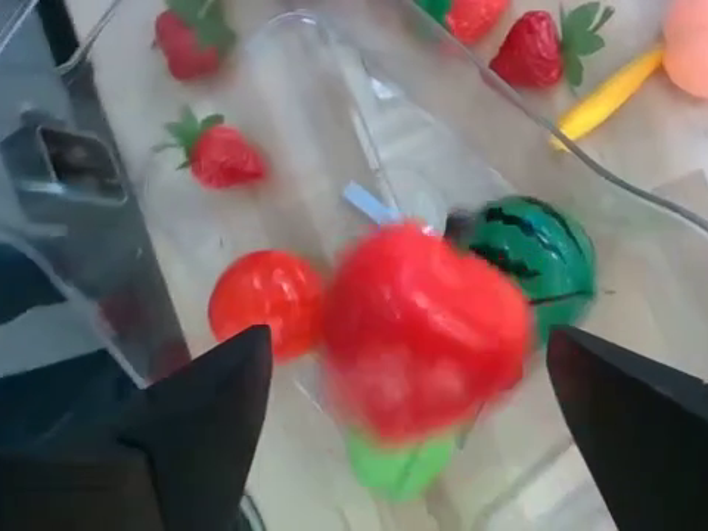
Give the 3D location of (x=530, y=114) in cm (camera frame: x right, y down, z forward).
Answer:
(8.5, -7.3, 22.7)

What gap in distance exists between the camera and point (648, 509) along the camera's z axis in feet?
0.242

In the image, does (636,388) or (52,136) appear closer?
(636,388)

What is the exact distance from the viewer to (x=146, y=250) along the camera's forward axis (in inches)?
11.09

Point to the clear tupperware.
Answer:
[676, 252]

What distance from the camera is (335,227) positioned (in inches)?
9.95

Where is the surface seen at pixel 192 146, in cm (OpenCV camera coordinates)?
(-7.9, -5.9, 24.1)

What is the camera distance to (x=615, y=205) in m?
0.217

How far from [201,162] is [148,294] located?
3.57 inches

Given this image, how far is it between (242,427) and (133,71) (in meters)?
0.268

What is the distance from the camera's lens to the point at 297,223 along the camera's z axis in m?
0.259

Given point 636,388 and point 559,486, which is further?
point 559,486

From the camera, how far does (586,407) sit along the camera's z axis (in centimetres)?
9.0

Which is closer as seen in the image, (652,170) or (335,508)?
(652,170)

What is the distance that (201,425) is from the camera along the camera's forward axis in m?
0.071

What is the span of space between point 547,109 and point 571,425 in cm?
17.5

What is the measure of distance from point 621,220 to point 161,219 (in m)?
0.243

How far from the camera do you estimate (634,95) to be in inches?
8.47
